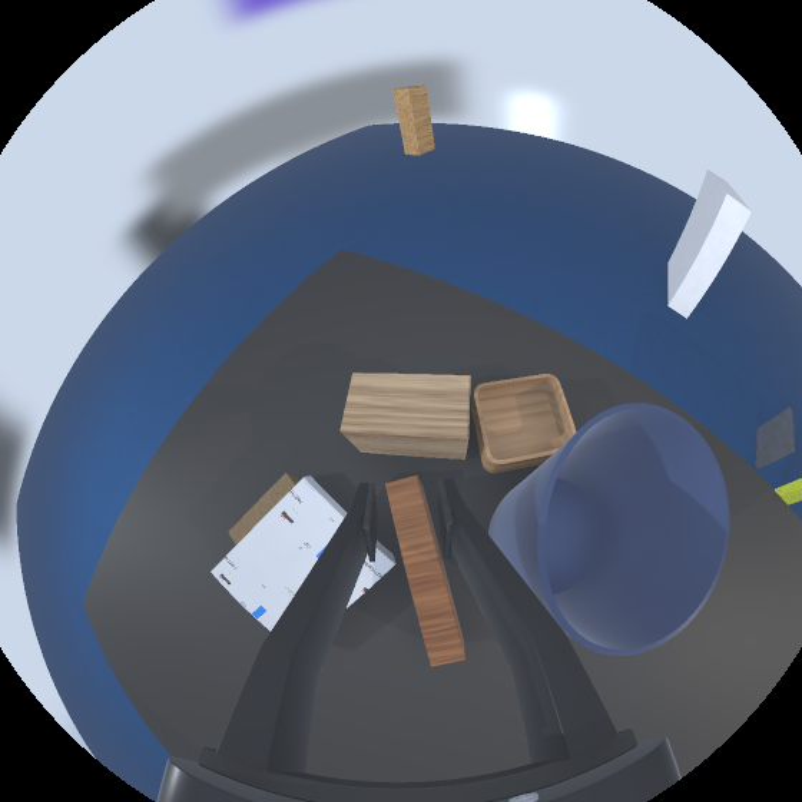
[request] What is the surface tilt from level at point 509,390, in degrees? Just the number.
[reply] 88
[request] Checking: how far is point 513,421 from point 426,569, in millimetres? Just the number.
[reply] 157
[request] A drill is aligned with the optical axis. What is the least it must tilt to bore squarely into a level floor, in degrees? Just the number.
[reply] 28
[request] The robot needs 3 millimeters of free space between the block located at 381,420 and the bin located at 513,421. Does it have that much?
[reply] yes
